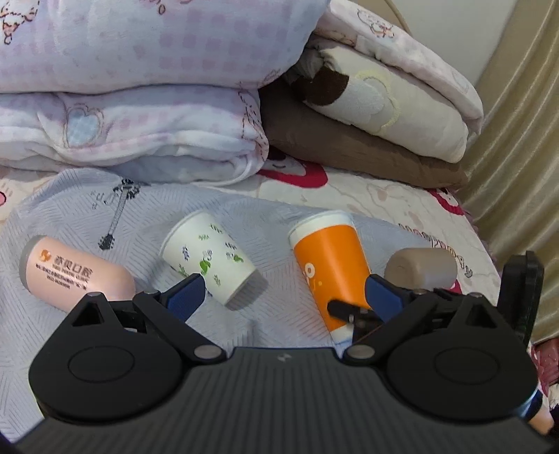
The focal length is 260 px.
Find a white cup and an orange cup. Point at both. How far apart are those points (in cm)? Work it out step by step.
White cup: pixel (196, 244), depth ≈ 22.5 cm
Orange cup: pixel (325, 243), depth ≈ 27.3 cm
Gap in the image plane ≈ 12.2 cm
Depth gap = 27.3 − 22.5 = 4.8 cm
Straight-line distance = √(gap in the image plane² + depth gap²) = √(12.2² + 4.8²) = 13.1 cm
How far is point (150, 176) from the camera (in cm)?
33.5
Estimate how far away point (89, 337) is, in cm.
5.4
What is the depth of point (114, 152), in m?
0.282
